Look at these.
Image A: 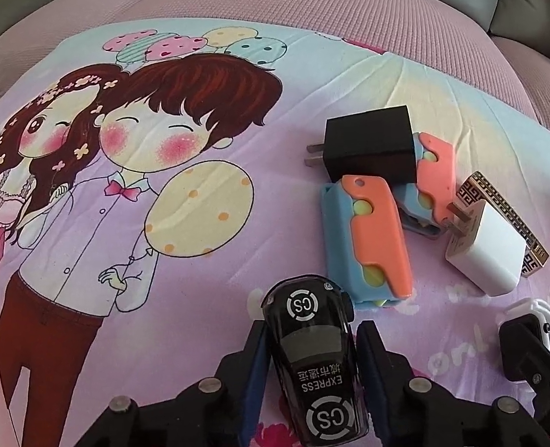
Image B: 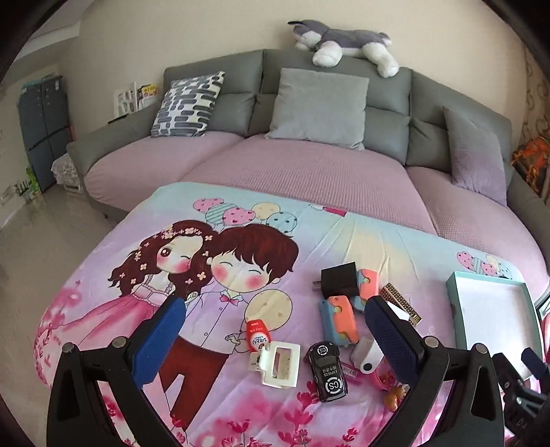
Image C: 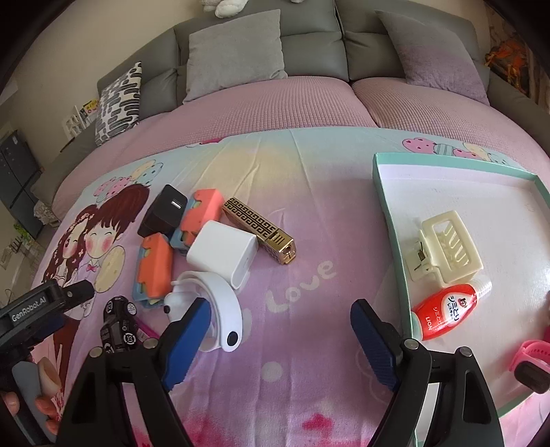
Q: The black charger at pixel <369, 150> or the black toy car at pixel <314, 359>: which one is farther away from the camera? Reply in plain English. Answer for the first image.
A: Of the black charger at pixel <369, 150> and the black toy car at pixel <314, 359>, the one sitting further away is the black charger.
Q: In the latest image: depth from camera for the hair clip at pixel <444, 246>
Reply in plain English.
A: The hair clip at pixel <444, 246> is at a depth of 4.6 inches.
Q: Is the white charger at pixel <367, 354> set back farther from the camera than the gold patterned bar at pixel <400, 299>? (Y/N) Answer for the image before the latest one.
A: N
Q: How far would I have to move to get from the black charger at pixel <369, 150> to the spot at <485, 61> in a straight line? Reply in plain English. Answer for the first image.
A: Going straight from the black charger at pixel <369, 150> to the spot at <485, 61> covers 15.4 inches.
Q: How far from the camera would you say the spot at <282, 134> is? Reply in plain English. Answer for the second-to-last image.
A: The distance from the camera to the spot at <282, 134> is 30.4 inches.
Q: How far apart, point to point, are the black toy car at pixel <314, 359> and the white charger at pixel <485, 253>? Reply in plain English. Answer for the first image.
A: As the crow flies, the black toy car at pixel <314, 359> to the white charger at pixel <485, 253> is 4.2 inches.
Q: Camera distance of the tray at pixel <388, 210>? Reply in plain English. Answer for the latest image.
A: From the look of it, the tray at pixel <388, 210> is 5.2 inches from the camera.
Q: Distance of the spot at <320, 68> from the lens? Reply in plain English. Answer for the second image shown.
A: The distance from the camera to the spot at <320, 68> comes out to 29.3 inches.
